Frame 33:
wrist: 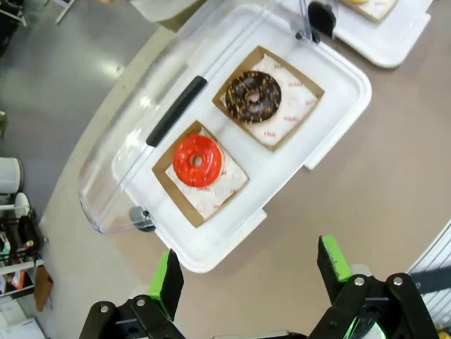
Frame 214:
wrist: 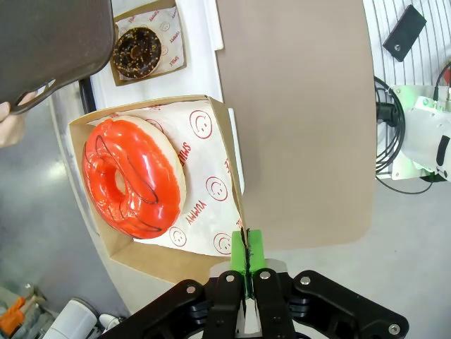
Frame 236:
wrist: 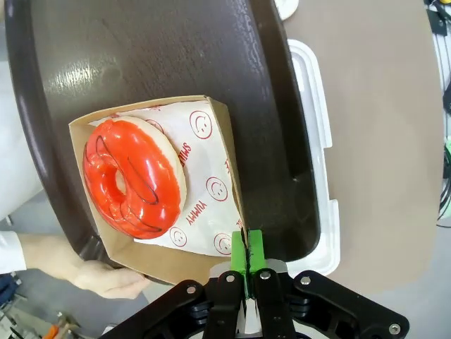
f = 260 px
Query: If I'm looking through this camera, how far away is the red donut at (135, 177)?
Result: approx. 154 mm
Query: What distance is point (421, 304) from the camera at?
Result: approx. 1462 mm
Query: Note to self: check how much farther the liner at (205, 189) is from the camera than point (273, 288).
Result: approx. 80 mm
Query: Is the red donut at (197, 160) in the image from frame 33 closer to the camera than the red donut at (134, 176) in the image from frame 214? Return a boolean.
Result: false
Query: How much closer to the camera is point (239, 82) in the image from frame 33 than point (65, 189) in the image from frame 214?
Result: 1341 mm
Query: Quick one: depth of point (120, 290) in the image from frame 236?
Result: approx. 269 mm
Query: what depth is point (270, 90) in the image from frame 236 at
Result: approx. 170 mm
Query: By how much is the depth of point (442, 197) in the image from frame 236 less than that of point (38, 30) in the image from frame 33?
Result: 1810 mm
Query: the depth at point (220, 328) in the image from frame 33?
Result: approx. 457 mm
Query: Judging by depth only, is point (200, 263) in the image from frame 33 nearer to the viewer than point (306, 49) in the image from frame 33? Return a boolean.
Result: false
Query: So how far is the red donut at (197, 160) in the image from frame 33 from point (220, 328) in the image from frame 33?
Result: approx. 341 mm
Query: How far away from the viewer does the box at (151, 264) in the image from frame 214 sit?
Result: approx. 209 mm
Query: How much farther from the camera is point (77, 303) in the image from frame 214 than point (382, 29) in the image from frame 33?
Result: 1962 mm
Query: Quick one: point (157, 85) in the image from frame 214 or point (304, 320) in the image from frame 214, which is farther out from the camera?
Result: point (157, 85) in the image from frame 214
